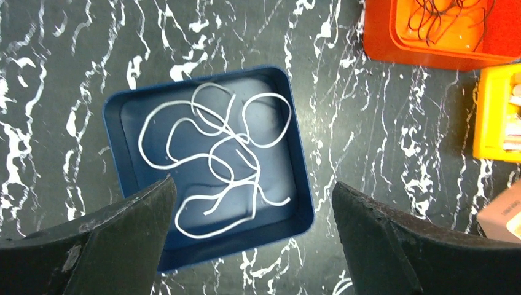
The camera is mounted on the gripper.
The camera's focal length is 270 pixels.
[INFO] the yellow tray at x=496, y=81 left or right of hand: right
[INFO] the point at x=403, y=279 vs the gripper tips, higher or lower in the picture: lower
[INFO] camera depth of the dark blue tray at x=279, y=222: 13.1 inches
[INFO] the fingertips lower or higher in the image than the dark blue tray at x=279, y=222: higher
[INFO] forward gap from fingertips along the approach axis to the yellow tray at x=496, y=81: 8.0 inches
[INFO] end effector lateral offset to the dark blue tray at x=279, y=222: right 1.3 inches
